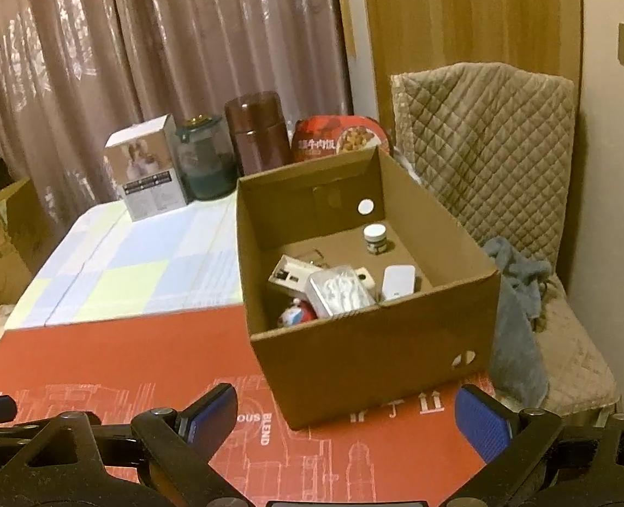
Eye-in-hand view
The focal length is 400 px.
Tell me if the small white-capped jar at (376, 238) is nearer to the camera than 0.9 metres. yep
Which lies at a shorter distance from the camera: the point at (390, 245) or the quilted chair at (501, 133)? the point at (390, 245)
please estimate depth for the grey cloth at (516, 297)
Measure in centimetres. ~73.4 centimetres
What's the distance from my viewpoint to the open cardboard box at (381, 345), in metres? ~0.328 metres
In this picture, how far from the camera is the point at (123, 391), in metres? ~0.453 metres
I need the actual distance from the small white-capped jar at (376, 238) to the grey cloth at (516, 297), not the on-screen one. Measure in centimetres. ~36.9 centimetres
